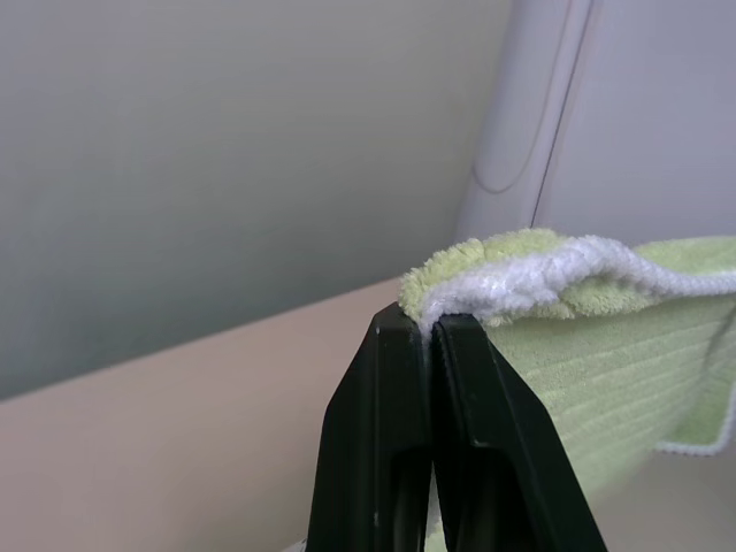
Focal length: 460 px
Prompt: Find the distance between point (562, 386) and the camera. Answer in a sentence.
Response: Looking through the camera, point (562, 386) is about 13.0 cm away.

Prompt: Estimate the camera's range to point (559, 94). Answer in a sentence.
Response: Measured from the camera, point (559, 94) is 71.7 cm away.

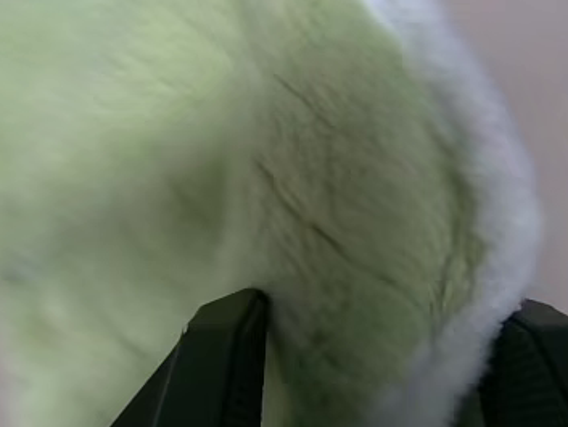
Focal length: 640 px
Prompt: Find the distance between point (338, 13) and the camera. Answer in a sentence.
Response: Looking through the camera, point (338, 13) is about 9.0 cm away.

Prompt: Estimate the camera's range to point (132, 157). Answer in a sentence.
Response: Measured from the camera, point (132, 157) is 11.8 cm away.

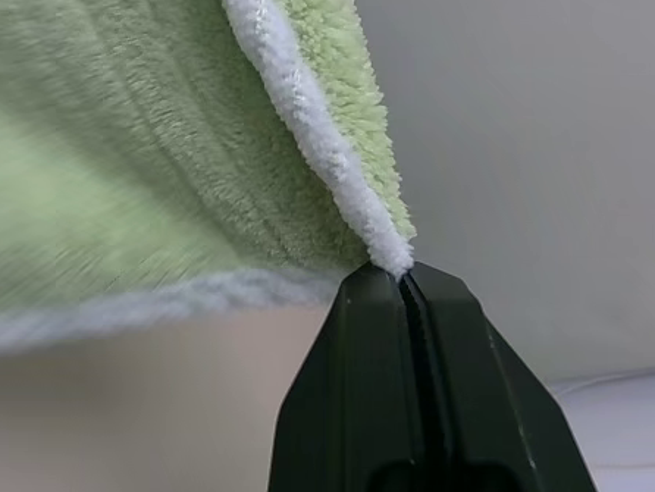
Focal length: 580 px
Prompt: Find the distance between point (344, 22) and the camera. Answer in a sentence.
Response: Looking through the camera, point (344, 22) is about 8.3 cm away.

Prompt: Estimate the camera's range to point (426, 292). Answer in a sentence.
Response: Measured from the camera, point (426, 292) is 7.9 cm away.

